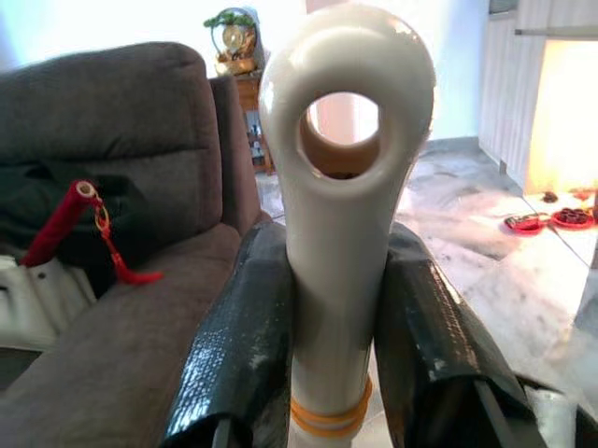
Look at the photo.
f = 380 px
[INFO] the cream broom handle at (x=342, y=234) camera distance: 0.067 metres
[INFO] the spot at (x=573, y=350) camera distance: 1.143 metres
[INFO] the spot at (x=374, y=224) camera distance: 0.066 metres
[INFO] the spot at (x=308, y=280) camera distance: 0.075 metres
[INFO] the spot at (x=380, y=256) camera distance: 0.074 metres
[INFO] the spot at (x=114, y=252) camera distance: 0.646 metres
